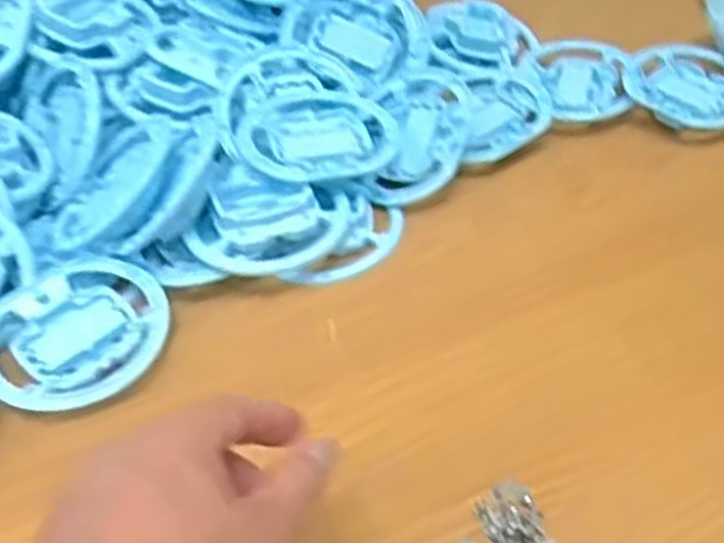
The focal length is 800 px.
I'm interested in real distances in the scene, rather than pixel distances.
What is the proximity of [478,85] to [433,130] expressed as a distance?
80 mm

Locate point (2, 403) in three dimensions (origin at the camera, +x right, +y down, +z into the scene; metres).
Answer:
(-0.196, 0.077, 0.491)

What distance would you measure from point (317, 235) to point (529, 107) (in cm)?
20.3

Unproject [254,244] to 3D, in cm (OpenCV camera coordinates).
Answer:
(-6.3, -1.5, 53.1)

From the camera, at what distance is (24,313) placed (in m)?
0.536

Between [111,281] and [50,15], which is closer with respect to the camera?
[111,281]

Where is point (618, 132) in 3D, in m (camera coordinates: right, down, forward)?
(0.205, -0.111, 0.619)

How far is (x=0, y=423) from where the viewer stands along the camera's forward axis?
0.491m

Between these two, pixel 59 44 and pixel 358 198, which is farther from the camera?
pixel 59 44

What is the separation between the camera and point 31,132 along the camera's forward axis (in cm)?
63.2

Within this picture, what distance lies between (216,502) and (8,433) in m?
0.256

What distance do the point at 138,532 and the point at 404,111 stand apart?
40.5cm

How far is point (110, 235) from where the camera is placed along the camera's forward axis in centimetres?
56.0

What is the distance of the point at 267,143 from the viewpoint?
0.575 meters

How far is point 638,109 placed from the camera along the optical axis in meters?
0.611

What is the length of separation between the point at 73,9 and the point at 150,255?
22.5 cm

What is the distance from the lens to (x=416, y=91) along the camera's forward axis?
605 mm

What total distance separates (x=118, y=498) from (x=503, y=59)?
50.9 centimetres

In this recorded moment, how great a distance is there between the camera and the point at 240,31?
2.217ft

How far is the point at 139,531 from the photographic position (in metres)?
0.264
